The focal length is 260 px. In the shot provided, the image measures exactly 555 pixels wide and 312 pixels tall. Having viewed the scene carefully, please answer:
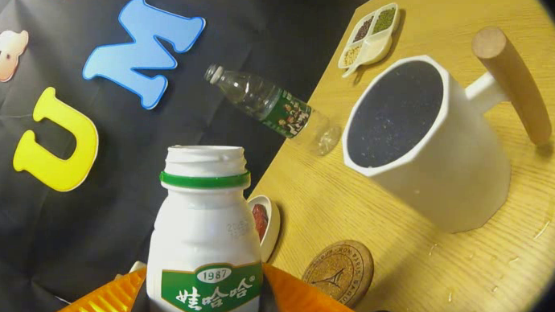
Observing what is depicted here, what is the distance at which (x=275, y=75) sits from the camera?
0.739m

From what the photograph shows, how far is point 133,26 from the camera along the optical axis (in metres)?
0.630

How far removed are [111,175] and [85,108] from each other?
25.7 cm

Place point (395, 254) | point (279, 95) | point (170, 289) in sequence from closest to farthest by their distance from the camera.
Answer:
point (170, 289) < point (395, 254) < point (279, 95)

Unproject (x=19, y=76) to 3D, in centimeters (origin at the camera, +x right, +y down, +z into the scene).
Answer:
(-86.4, -34.4, 54.5)

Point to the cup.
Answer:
[430,145]

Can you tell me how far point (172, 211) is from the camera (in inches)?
3.77

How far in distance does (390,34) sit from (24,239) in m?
1.308

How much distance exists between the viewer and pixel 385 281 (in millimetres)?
185

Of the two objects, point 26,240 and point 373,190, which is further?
point 26,240

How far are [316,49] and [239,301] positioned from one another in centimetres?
80.7

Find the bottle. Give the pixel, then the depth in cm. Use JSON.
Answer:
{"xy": [207, 264], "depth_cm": 9.0}

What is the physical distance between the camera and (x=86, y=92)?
0.621 metres

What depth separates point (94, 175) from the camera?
0.649 meters

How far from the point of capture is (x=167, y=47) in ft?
2.178

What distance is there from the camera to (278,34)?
72.4 cm

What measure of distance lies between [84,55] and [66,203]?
0.558 metres

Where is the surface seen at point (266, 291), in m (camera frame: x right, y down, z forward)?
(-0.001, 0.072, 0.109)

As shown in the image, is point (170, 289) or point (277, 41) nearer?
point (170, 289)
